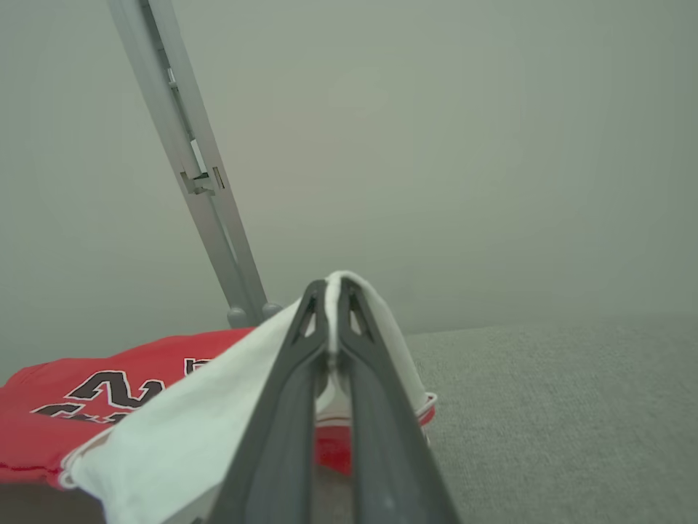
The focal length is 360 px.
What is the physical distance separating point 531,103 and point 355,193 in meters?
0.256

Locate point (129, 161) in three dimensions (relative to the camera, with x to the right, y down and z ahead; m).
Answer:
(-0.344, -0.158, 0.532)

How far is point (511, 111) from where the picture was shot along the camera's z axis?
48.6 centimetres

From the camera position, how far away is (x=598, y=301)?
2.047ft

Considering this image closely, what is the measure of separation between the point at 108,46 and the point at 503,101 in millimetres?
537

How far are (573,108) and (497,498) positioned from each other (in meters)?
0.478

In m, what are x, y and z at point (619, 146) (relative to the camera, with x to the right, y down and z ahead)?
(0.364, -0.156, 0.505)

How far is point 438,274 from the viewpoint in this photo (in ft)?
1.997

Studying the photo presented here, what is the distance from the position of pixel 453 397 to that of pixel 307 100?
40.6 centimetres

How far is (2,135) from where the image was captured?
515 millimetres

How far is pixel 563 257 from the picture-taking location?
1.927 feet

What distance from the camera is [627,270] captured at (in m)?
0.594

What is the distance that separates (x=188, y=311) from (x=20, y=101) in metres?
0.429

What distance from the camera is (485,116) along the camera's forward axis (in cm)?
48.9

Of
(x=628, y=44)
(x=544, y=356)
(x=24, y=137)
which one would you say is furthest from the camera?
(x=24, y=137)

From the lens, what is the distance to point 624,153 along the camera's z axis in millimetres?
508

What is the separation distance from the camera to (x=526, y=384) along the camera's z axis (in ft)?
0.930

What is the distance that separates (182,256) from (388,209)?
1.200ft

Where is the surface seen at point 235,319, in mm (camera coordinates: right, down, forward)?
(-214, 110, 667)

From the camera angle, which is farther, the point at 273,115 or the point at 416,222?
the point at 416,222

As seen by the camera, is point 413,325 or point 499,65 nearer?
point 499,65

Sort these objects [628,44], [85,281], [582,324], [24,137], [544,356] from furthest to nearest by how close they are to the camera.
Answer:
[85,281] → [24,137] → [628,44] → [582,324] → [544,356]

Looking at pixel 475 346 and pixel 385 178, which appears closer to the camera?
pixel 475 346
